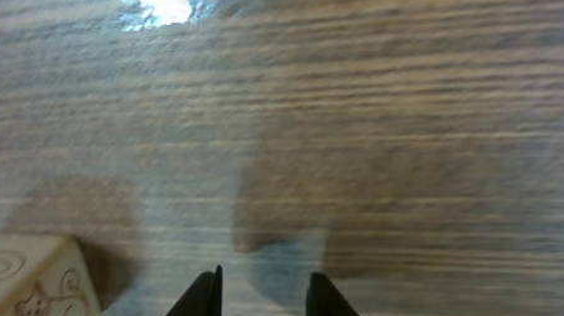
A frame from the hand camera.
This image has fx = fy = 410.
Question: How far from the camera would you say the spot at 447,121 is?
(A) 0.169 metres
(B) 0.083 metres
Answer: (B)

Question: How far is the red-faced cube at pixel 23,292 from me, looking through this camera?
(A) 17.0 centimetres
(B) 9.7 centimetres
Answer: (B)

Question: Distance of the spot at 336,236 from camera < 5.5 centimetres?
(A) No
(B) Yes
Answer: (A)

